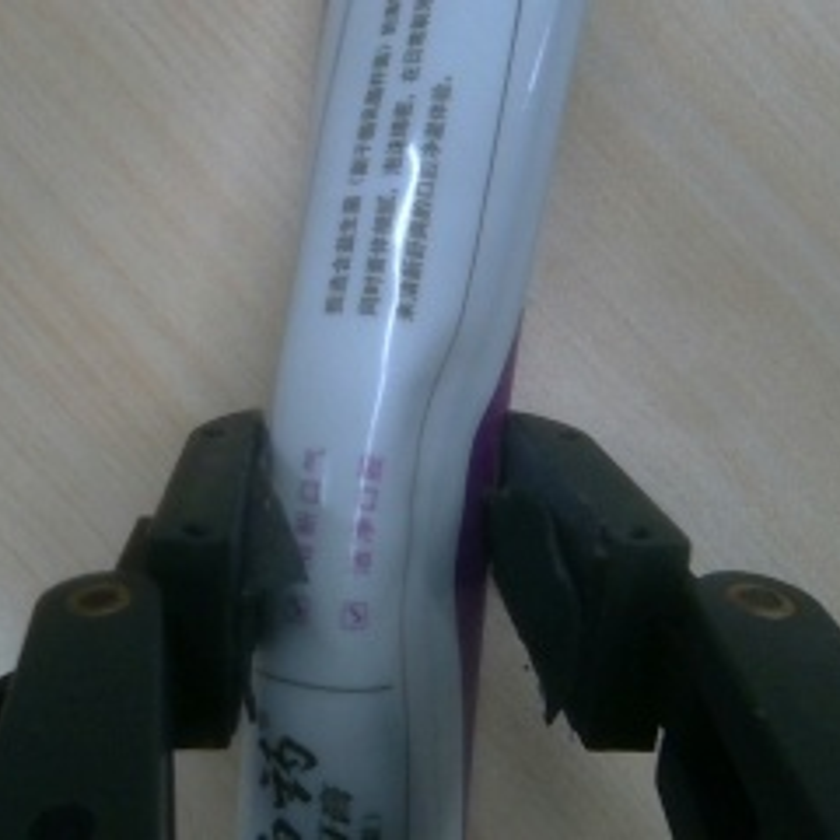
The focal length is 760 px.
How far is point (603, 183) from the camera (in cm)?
12.3
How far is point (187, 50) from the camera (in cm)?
12.2
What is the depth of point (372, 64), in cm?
8.0
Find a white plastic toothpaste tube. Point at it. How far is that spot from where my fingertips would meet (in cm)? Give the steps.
Where the fingertips would meet: at (370, 464), depth ≈ 11.2 cm
White plastic toothpaste tube: at (442, 85), depth ≈ 7.7 cm
Forward = object depth - fingertip depth = 7.7 - 11.2 = -3.5 cm
Right of the fingertips ≈ 0.5 cm
Down from the fingertips ≈ -4.1 cm
Total distance = √(forward² + right² + down²) = √((-3.5)² + 0.5² + (-4.1)²) = 5.4 cm
